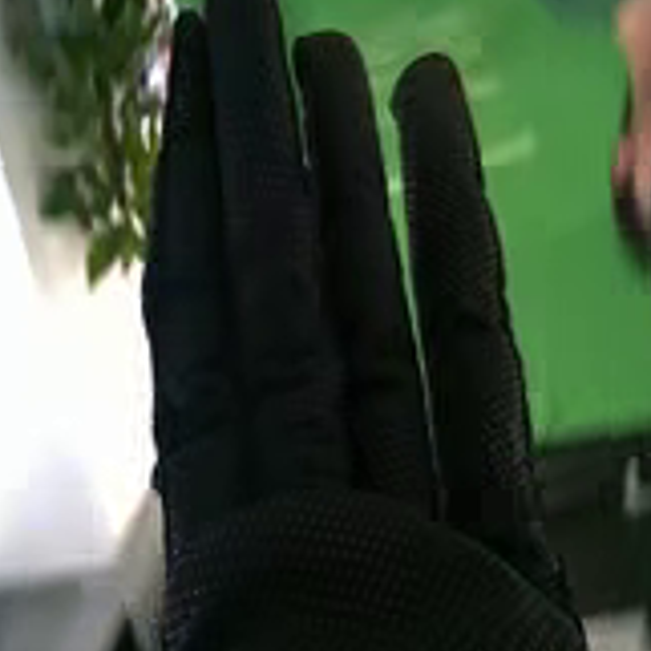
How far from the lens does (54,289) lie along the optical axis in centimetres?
247.1

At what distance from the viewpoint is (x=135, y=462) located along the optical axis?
9.821 ft

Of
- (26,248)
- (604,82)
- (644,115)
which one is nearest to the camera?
(644,115)

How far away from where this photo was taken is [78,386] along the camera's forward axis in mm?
2591

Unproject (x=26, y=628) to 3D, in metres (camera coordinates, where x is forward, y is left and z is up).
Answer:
(2.819, 1.745, -0.995)

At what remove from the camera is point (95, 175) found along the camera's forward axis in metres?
2.607

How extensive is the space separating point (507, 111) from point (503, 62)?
0.076 m

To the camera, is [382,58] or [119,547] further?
[119,547]

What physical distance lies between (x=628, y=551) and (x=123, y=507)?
2.876 m

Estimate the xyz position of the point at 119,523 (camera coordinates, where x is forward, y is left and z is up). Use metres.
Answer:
(2.843, 1.230, -0.665)

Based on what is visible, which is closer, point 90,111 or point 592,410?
point 592,410

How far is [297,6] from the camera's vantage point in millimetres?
1201

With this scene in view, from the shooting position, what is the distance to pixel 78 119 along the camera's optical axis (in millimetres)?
2483

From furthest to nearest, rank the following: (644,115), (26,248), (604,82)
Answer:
1. (26,248)
2. (604,82)
3. (644,115)

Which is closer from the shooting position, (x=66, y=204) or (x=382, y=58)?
(x=382, y=58)

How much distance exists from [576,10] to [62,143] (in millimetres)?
2575

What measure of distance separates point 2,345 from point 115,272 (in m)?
0.605

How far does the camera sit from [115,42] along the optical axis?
8.001ft

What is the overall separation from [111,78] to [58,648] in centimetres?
183.9

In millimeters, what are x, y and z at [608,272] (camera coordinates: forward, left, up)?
(1295, -840, 87)

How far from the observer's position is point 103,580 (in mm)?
2792

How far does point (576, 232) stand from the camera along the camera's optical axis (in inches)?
50.32

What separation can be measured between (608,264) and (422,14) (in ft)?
2.273
